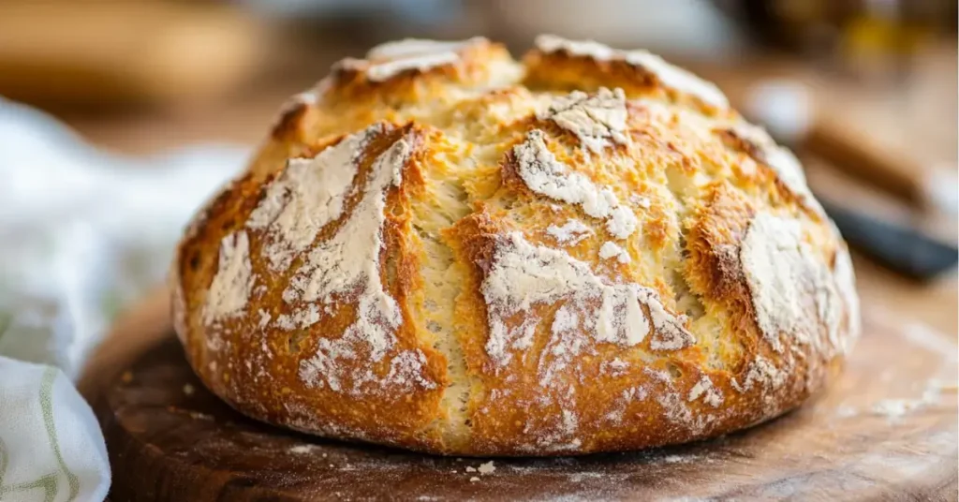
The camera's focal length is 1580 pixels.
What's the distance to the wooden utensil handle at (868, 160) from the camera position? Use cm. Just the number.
76.2

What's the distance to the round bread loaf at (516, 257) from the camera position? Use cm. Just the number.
45.8

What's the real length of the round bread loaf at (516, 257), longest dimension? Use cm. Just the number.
20.1

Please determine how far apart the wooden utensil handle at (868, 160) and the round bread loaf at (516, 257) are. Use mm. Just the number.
354

